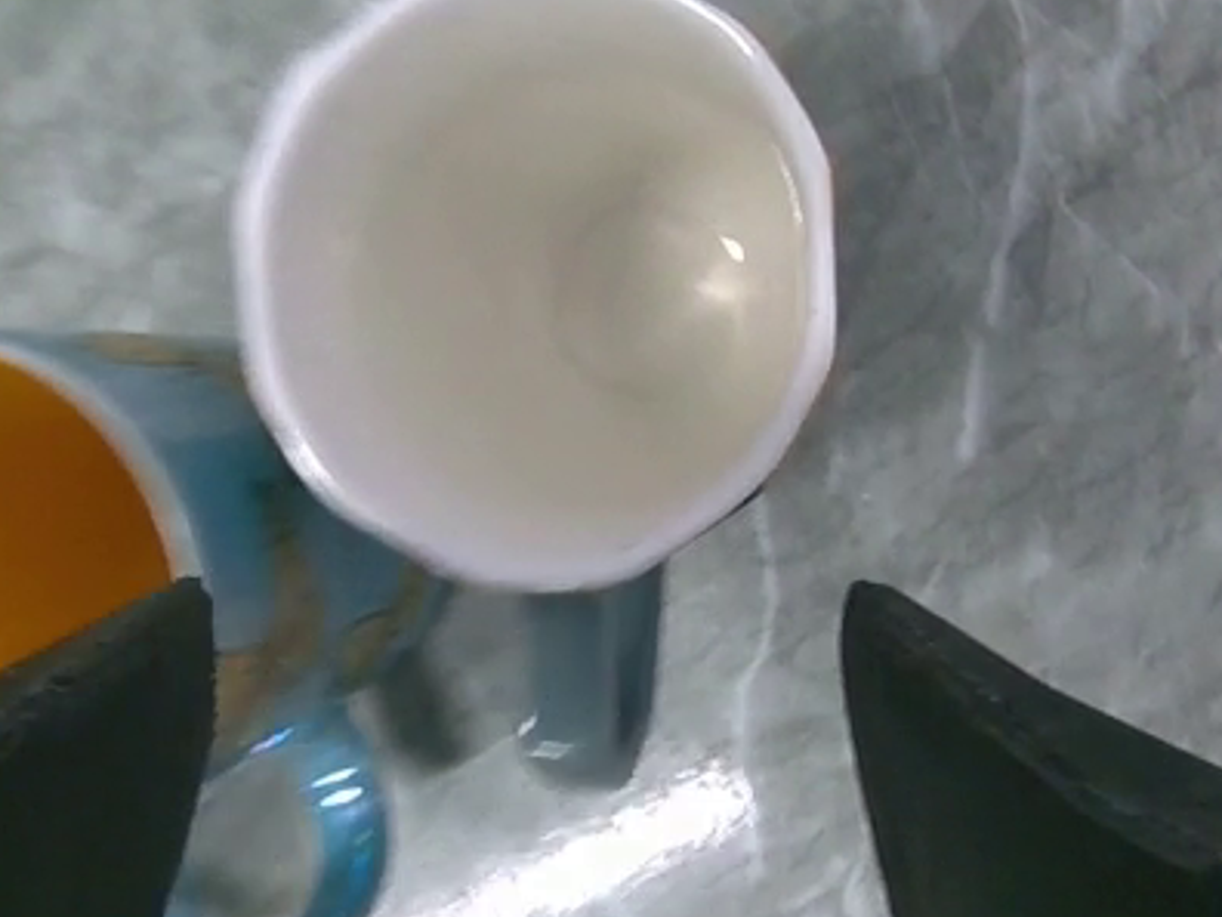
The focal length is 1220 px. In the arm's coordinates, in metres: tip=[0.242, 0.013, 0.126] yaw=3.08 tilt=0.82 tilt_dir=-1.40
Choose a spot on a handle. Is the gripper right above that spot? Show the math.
Handle: pixel (597, 640)
Spot straight below the gripper: (554, 593)
Error right in the picture ≈ 0.002 m
Error up in the picture ≈ -0.010 m
Picture right, in the arm's axes = (cos(yaw), sin(yaw)) = (cos(3.08), sin(3.08)) = (-0.998, 0.062)
Picture up, in the arm's axes = (-sin(yaw), cos(yaw)) = (-0.062, -0.998)
Move = error right × picture right + error up × picture up = 0.002 × (-0.998, 0.062) + (-0.010) × (-0.062, -0.998) = (-0.001, 0.010) m
New position = tip + move = (0.242, 0.013) + (-0.001, 0.010) = (0.241, 0.023) m
Distance to move = √((-0.001)² + 0.010²) = 0.010 m
Lined up (within 0.02 m)? 0.010 < 0.02, so yes
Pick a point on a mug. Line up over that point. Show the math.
Mug: pixel (439, 285)
Spot straight below the gripper: (554, 593)
Error right in the picture ≈ -0.029 m
Error up in the picture ≈ 0.043 m
Picture right, in the arm's axes = (cos(yaw), sin(yaw)) = (cos(3.08), sin(3.08)) = (-0.998, 0.062)
Picture up, in the arm's axes = (-sin(yaw), cos(yaw)) = (-0.062, -0.998)
Move = error right × picture right + error up × picture up = -0.029 × (-0.998, 0.062) + 0.043 × (-0.062, -0.998) = (0.026, -0.045) m
New position = tip + move = (0.242, 0.013) + (0.026, -0.045) = (0.268, -0.032) m
Distance to move = √(0.026² + (-0.045)²) = 0.052 m
Lined up already (within 0.02 m)? 0.052 ≥ 0.02, so no
